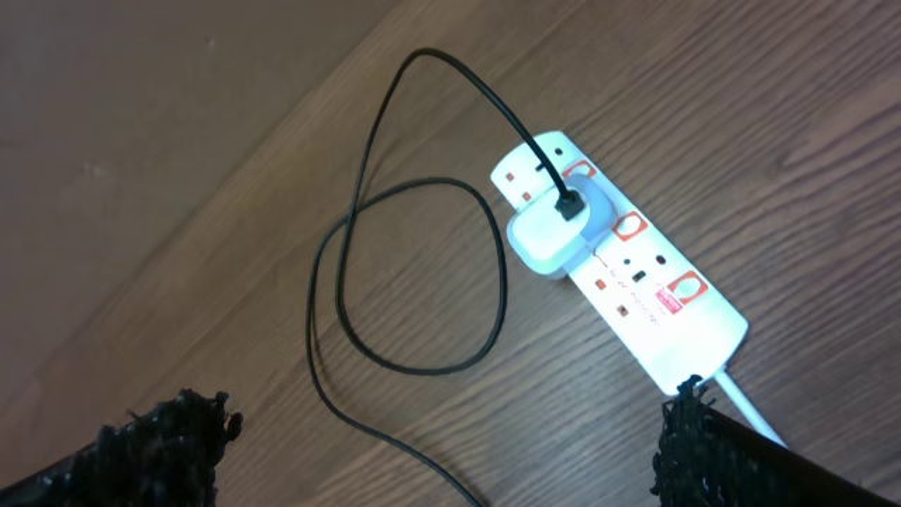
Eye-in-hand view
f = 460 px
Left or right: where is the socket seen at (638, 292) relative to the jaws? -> right
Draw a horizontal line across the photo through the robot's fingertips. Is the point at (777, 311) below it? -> no
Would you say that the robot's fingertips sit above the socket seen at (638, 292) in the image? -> no
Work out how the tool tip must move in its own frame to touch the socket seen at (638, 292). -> right: 0.124 m / down: 0.077 m / forward: 0.189 m
